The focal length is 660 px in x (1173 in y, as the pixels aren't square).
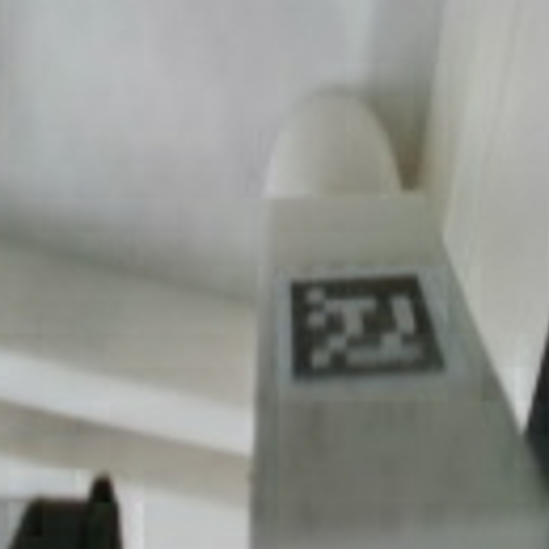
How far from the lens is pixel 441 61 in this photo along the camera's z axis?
147 mm

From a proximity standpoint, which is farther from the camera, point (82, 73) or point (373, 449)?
point (82, 73)

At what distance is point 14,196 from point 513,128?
111mm

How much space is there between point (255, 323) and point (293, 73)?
0.117 ft

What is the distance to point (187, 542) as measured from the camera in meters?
0.157

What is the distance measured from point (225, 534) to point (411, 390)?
0.081 meters

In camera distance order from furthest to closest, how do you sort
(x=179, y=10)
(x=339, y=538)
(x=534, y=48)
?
(x=179, y=10) → (x=534, y=48) → (x=339, y=538)

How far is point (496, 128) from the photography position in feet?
0.419

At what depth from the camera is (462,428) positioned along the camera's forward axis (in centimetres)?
7.8

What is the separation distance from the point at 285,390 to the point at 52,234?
0.094 m

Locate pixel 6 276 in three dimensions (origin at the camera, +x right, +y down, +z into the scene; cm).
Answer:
(-5.9, 0.0, 15.6)

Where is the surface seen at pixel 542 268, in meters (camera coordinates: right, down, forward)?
(0.057, -0.001, 0.136)

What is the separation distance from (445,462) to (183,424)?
82mm

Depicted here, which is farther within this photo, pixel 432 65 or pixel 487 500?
pixel 432 65

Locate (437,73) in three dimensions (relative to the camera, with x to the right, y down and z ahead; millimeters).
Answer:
(37, -26, 149)

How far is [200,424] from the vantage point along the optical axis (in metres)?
0.147

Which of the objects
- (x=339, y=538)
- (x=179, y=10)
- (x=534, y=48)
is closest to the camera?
(x=339, y=538)

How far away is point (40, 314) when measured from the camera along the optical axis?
151 millimetres

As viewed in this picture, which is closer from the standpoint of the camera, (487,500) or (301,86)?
(487,500)

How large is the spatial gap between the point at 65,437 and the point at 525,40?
0.107 m

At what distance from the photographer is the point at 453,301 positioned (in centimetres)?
9.9

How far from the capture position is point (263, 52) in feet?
0.494

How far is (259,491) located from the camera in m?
0.074
